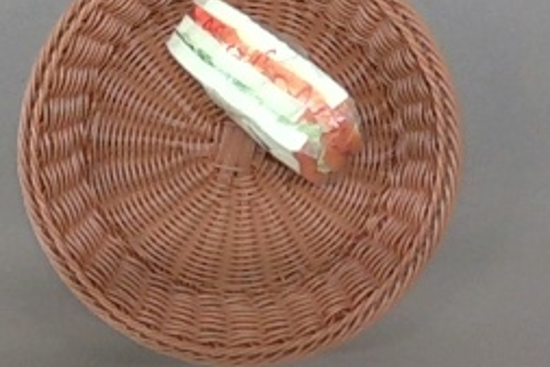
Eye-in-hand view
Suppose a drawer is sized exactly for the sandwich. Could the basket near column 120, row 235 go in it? no
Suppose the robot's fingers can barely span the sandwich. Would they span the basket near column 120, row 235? no
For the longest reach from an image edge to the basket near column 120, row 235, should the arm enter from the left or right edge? right
